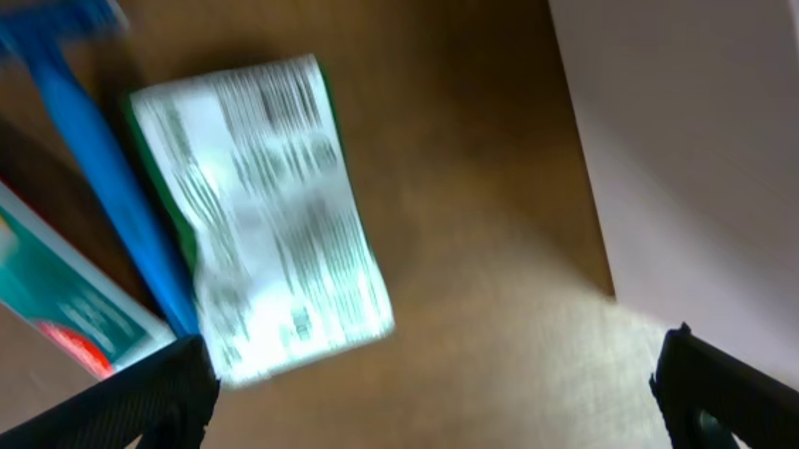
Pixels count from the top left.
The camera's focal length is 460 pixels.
Query: How far does the blue razor sit to either side of the jaws?
Result: About 11.7 centimeters left, I think.
Query: Approach-axis distance from fingertips to the blue razor, please.
Result: About 6.6 centimeters along the axis.
